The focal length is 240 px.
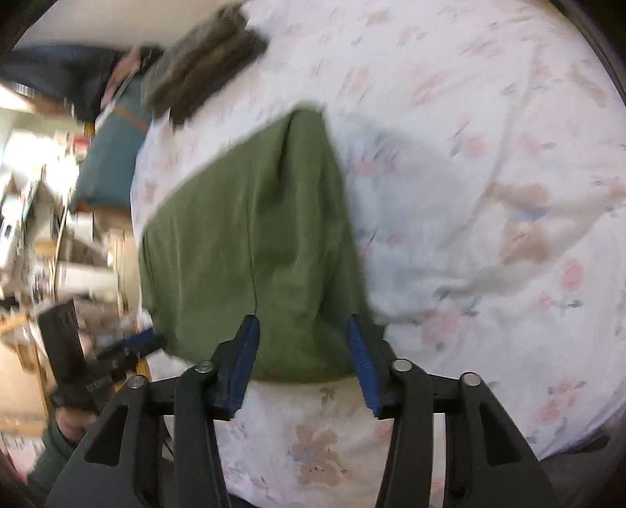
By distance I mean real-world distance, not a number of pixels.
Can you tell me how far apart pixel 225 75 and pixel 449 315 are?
1.691 feet

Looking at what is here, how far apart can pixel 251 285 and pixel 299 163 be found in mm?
98

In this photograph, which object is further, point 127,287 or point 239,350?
point 127,287

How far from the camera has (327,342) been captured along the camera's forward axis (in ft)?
0.51

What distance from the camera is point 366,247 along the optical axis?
18.1cm

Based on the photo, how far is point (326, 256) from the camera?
15.8 cm

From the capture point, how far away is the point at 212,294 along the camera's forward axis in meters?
0.21

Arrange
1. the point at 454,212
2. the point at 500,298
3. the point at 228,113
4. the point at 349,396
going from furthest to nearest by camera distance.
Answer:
the point at 228,113 → the point at 349,396 → the point at 454,212 → the point at 500,298

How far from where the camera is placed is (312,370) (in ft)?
0.52

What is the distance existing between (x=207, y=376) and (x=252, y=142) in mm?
177

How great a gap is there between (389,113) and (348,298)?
6.52 inches

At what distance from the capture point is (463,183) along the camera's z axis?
141 millimetres

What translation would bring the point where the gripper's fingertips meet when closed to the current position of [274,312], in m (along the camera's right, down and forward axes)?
(-0.022, 0.001, 0.037)

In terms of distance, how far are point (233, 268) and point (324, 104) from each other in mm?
196

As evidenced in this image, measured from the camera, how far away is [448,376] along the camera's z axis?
13.0 cm

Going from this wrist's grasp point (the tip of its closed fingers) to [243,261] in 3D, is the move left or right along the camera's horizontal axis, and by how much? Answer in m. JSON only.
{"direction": "left", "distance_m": 0.049}

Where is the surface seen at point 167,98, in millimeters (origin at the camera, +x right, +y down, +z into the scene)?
(-283, -332, 354)

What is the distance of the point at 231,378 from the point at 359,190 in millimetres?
168

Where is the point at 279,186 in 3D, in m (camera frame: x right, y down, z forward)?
(-0.018, -0.053, 0.169)

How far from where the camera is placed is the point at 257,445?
214 mm

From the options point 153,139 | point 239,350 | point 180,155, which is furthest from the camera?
point 153,139

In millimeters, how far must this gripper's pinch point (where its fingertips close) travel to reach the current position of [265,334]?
53

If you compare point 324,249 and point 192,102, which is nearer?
point 324,249

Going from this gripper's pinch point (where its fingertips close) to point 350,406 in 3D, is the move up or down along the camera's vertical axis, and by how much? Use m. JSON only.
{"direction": "down", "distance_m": 0.083}

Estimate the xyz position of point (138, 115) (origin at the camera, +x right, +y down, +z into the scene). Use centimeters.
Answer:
(-64.5, -55.8, 64.3)

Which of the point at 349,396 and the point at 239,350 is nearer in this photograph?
the point at 239,350

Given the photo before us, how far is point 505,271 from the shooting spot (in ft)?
0.39
